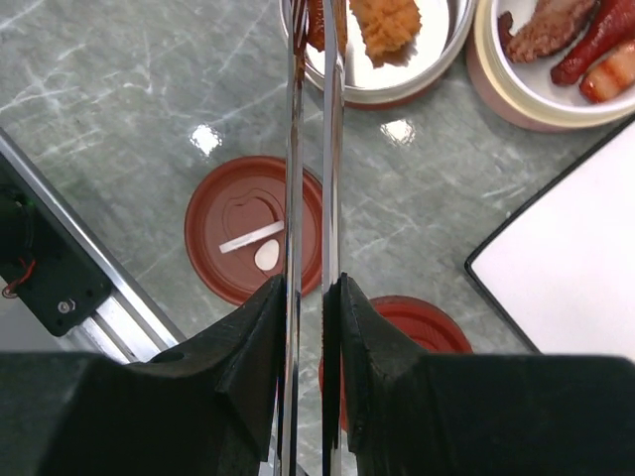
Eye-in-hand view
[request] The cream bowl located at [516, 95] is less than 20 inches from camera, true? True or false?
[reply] true
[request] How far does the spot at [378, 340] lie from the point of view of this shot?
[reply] 3.3 inches
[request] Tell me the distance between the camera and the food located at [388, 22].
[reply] 9.1 inches
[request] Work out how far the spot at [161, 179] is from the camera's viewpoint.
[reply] 12.2 inches
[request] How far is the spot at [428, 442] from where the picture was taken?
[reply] 1.3 inches
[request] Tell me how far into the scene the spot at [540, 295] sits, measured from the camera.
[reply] 10.3 inches
